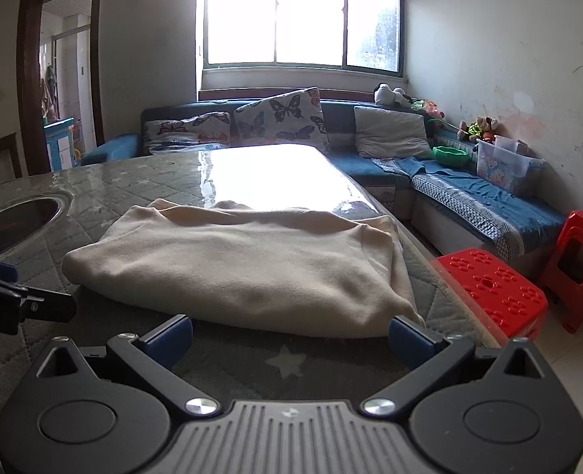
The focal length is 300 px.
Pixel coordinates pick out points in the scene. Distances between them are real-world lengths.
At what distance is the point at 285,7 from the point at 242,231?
3.064m

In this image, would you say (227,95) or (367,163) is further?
(227,95)

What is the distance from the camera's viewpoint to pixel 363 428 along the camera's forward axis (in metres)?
0.049

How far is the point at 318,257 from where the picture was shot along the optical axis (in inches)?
9.39

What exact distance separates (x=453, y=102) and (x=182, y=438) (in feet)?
9.192

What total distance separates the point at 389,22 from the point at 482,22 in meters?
1.265

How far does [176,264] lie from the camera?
8.56 inches

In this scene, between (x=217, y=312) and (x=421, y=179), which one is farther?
(x=421, y=179)

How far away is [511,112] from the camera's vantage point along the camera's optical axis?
154.6 centimetres

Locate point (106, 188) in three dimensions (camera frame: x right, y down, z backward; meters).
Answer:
(-0.325, -0.086, -0.456)

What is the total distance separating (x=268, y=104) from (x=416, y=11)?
6.590ft

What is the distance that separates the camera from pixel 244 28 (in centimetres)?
240.5

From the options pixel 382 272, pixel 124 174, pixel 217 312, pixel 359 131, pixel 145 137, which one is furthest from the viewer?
pixel 359 131

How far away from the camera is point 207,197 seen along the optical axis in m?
0.406

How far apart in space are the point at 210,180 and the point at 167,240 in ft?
0.788

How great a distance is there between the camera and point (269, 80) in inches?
101.72

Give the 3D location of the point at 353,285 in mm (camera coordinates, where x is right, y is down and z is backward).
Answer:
(43, 33, -204)

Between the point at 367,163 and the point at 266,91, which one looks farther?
the point at 266,91

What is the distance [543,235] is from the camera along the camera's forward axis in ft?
3.450

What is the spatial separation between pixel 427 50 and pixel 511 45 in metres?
1.084

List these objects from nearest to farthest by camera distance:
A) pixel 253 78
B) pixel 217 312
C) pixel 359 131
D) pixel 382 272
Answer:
pixel 217 312 → pixel 382 272 → pixel 359 131 → pixel 253 78

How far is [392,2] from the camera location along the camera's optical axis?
2392mm

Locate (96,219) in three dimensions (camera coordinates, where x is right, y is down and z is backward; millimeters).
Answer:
(-263, -26, -347)
